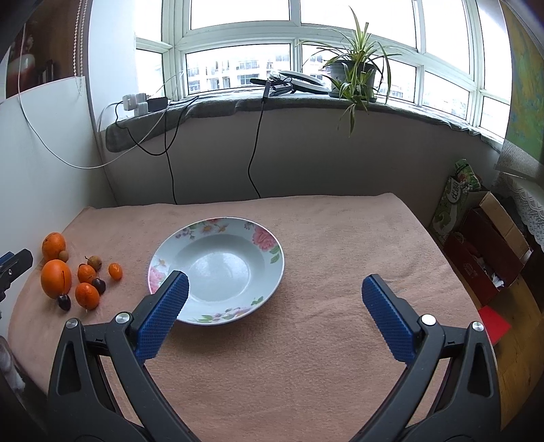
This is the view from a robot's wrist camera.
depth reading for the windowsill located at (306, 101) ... 446 mm
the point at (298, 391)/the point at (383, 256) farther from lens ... The point at (383, 256)
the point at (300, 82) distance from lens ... 625 mm
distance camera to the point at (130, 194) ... 558 mm
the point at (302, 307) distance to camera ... 226 mm
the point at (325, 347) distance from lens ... 181 mm
